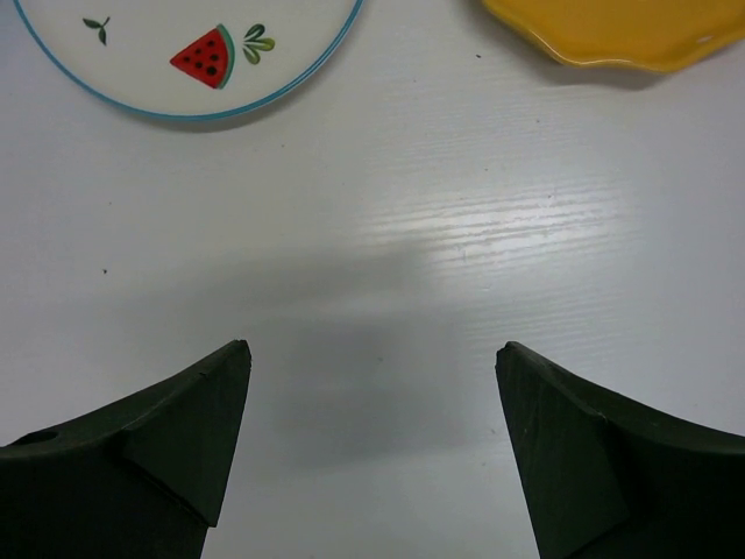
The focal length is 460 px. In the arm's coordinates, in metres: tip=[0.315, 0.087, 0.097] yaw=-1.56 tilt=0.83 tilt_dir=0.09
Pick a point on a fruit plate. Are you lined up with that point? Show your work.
Fruit plate: at (167, 58)
Going straight down, the gripper lands at: (390, 317)
Error right in the picture ≈ -0.126 m
Error up in the picture ≈ 0.148 m
Picture right, in the arm's axes = (cos(yaw), sin(yaw)) = (cos(-1.56), sin(-1.56)) = (0.011, -1.000)
Picture up, in the arm's axes = (-sin(yaw), cos(yaw)) = (1.000, 0.011)
Move = error right × picture right + error up × picture up = -0.126 × (0.011, -1.000) + 0.148 × (1.000, 0.011) = (0.147, 0.128) m
New position = tip + move = (0.315, 0.087) + (0.147, 0.128) = (0.462, 0.215) m
Distance to move = √(0.147² + 0.128²) = 0.195 m
Lined up (within 0.02 m)? 0.195 ≥ 0.02, so no
